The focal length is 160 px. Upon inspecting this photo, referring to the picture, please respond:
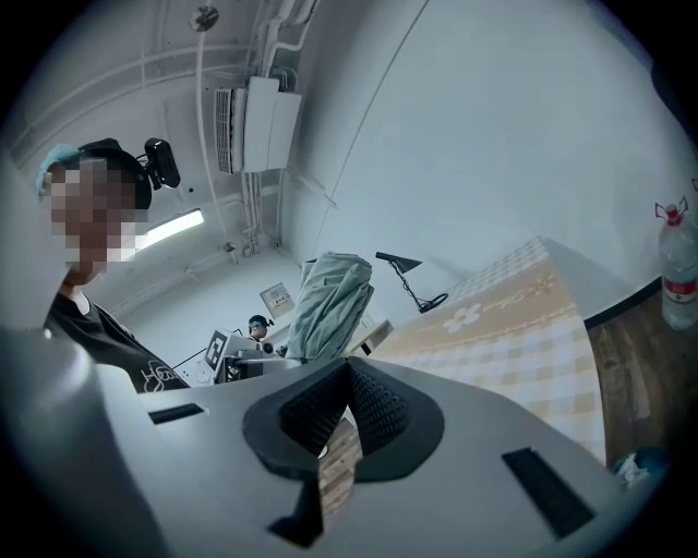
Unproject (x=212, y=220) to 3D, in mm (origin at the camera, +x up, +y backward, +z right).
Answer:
(842, -2002, -2062)

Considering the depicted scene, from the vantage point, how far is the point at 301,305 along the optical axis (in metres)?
0.178

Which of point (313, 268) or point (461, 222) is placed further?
point (461, 222)

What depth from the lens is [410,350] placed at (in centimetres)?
66.3

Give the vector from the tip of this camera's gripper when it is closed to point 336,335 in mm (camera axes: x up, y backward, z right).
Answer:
(-8, -58, -6)

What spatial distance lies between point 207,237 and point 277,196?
1313 millimetres

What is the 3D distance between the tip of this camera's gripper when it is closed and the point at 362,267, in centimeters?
10.3

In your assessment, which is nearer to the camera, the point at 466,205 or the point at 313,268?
the point at 313,268

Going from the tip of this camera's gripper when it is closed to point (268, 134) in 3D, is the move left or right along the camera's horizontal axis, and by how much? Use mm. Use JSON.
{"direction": "left", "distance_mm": 771}

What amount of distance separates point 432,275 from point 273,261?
280.7 centimetres

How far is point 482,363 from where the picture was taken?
0.304 meters

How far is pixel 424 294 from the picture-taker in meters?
1.341

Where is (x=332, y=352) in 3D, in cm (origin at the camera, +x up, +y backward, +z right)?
(-8.1, -16.5, -1.8)

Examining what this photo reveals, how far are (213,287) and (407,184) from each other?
125.60 inches

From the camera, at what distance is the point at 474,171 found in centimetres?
69.2

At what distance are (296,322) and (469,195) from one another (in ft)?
3.610

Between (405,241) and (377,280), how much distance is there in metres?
0.576

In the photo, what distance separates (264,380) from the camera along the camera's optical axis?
70 mm

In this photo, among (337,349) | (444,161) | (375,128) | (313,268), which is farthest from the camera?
(375,128)

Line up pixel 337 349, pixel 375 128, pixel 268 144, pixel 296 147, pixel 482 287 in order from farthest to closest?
pixel 296 147, pixel 268 144, pixel 375 128, pixel 482 287, pixel 337 349

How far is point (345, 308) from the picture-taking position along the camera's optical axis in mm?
167

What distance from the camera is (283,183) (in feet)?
6.790

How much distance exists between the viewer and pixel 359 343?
1.662 meters

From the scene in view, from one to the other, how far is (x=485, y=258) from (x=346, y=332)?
1.099 m

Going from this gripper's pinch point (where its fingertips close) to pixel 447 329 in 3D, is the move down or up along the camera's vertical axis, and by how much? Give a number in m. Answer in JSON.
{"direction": "down", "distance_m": 0.162}

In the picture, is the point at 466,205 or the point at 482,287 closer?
the point at 482,287

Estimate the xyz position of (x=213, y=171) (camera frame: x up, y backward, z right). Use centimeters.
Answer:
(130.6, -149.8, -168.7)
